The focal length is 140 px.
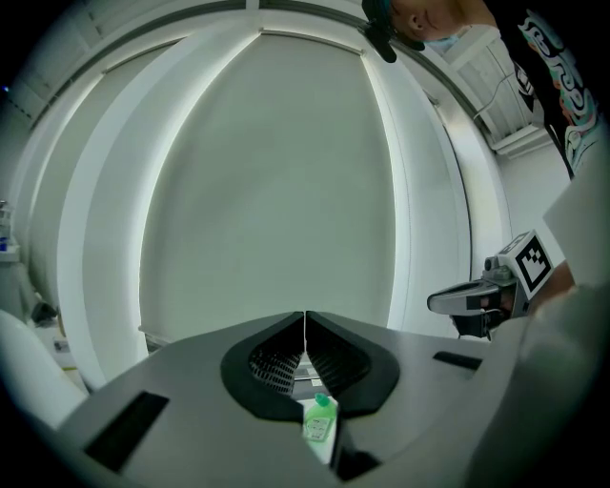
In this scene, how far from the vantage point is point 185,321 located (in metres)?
0.304

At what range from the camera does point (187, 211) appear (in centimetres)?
32.5

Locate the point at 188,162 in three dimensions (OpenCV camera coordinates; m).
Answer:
(-0.354, -0.245, 0.328)

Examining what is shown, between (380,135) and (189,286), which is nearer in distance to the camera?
(189,286)

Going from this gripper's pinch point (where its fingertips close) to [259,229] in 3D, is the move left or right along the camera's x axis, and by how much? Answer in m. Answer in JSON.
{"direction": "left", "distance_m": 0.130}

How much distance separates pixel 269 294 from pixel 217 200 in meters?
0.288

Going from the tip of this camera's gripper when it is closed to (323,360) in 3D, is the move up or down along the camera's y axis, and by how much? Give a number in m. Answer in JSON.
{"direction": "down", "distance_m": 0.028}

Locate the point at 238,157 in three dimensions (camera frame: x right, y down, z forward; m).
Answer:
(-0.197, -0.253, 0.364)

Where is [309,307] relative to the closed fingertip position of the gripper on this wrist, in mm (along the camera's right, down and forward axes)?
(1, 127, 275)

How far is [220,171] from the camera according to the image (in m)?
0.350

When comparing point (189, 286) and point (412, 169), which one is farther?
point (412, 169)

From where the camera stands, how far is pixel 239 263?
0.351m

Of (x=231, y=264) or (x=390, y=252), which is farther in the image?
(x=390, y=252)

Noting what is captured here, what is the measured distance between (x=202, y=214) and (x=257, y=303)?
281mm

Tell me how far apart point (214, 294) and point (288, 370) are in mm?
338

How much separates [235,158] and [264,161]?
8.6 cm

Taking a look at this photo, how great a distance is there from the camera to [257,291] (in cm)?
35.7

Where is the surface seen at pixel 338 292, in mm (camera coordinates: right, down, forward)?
(97, 144, 407)

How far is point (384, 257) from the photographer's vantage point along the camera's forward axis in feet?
1.472

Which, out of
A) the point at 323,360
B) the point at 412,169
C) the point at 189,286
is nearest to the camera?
the point at 323,360

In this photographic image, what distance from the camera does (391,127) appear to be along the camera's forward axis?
1.588 feet

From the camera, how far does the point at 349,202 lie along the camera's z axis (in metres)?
0.432

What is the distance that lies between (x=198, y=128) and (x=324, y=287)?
2.162 ft

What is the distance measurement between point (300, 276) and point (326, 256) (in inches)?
3.61

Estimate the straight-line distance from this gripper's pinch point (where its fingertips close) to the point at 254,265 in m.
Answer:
0.287

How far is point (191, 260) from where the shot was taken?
1.055ft

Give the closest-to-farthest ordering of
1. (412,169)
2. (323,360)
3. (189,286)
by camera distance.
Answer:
(323,360)
(189,286)
(412,169)
